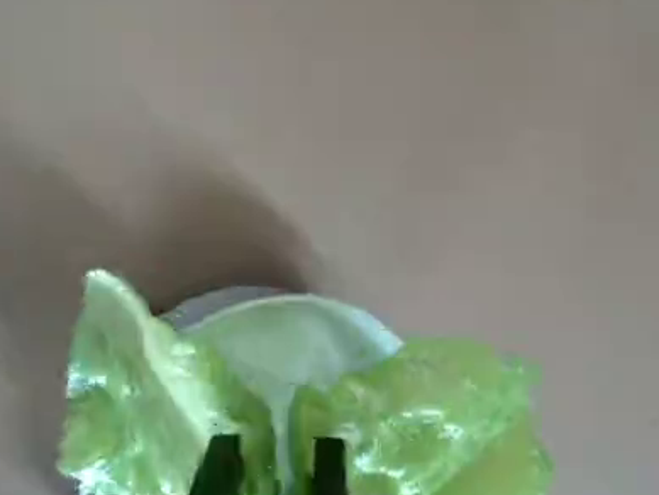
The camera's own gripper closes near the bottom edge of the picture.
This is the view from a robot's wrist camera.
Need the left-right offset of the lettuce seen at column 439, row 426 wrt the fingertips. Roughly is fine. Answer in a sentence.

The horizontal offset in the image from the tool tip to the lettuce seen at column 439, row 426 is 0.04 m to the right.

